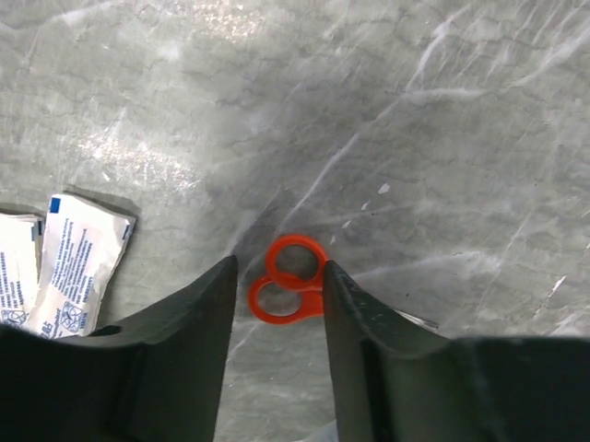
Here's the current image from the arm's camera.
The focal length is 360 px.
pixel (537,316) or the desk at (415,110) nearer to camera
The desk at (415,110)

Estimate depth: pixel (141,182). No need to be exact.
14 cm

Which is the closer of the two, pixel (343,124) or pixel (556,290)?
Pixel (343,124)

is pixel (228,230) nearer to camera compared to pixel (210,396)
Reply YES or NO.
NO

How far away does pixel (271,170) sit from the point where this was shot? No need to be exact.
14 cm

